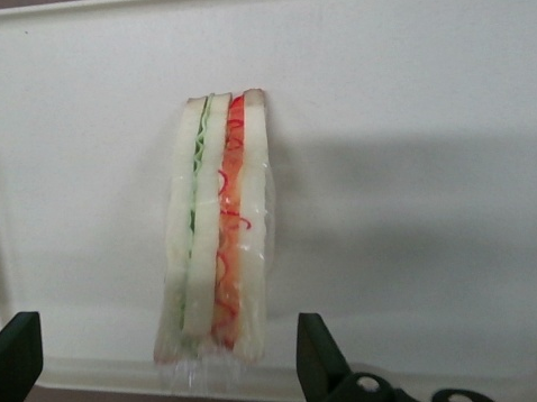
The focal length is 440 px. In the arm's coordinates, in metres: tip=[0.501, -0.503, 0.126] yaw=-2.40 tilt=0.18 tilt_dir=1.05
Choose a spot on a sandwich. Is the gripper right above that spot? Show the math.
Sandwich: pixel (220, 229)
Going straight down, the gripper lands at: (189, 281)
Offset right in the picture: about 0.013 m
Offset up in the picture: about 0.021 m
Picture right, in the arm's axes = (cos(yaw), sin(yaw)) = (cos(-2.40), sin(-2.40)) = (-0.737, -0.675)
Picture up, in the arm's axes = (-sin(yaw), cos(yaw)) = (0.675, -0.737)
Move = offset right * picture right + offset up * picture up = 0.013 * (-0.737, -0.675) + 0.021 * (0.675, -0.737) = (0.005, -0.024) m
Goal = tip + move = (0.501, -0.503) + (0.005, -0.024) = (0.506, -0.527) m
Length of the move = sqrt(0.005^2 + (-0.024)^2) = 0.025 m
Lined up (within 0.02 m)? 0.025 >= 0.02, so no
